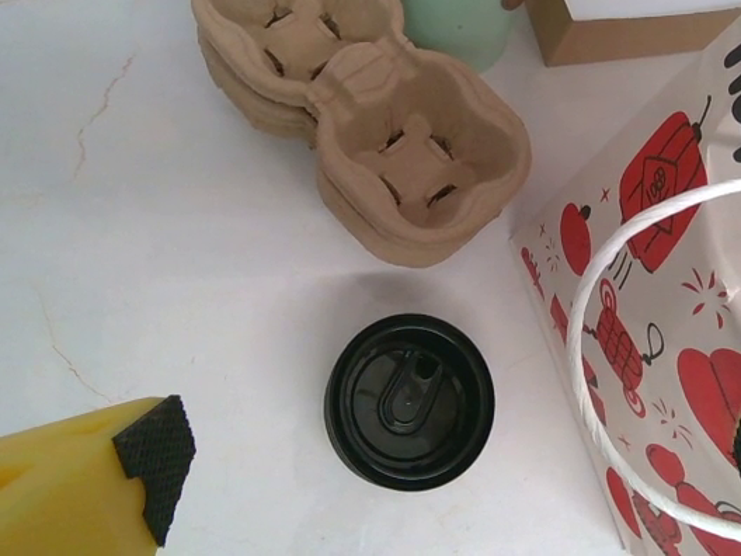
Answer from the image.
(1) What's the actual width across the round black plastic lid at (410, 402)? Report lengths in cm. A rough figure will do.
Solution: 9
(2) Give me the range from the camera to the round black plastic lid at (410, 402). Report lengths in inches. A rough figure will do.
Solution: 12
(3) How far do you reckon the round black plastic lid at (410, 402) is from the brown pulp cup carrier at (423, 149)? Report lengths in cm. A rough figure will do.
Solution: 15
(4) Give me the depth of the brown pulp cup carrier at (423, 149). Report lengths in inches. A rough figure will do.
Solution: 13
